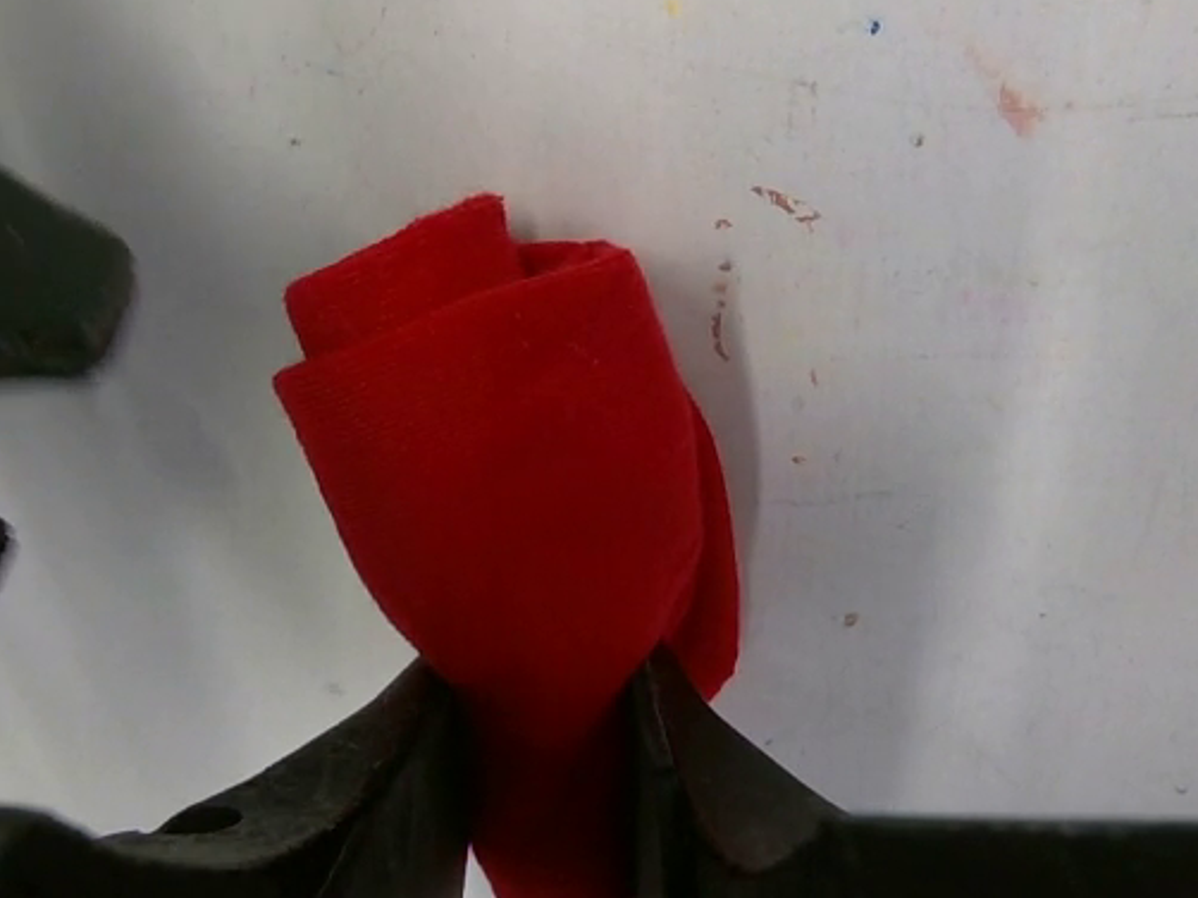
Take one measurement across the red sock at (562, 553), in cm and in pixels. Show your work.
Real size ≈ 4.9 cm
Opposite edges: (396, 625), (723, 485)
Size in pixels = √((723 - 396)² + (625 - 485)²) = 356 px
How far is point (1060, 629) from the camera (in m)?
0.134
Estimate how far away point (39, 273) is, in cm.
7.4
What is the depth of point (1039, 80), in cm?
10.2
